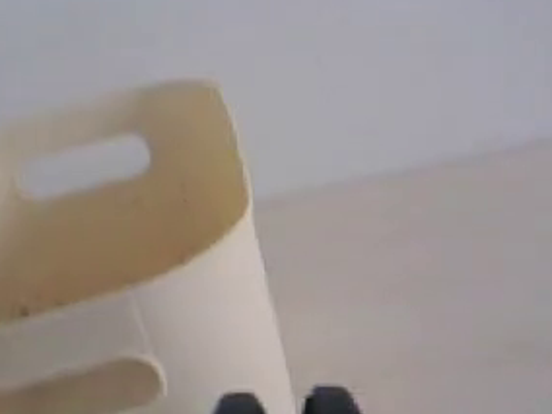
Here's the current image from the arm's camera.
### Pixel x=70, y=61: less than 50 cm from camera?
nope

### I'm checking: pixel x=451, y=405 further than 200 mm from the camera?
yep

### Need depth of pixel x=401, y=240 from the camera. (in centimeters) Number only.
59.9

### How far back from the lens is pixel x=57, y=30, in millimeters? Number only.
634

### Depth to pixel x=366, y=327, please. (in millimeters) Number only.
517

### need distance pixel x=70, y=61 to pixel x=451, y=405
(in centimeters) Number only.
35.3

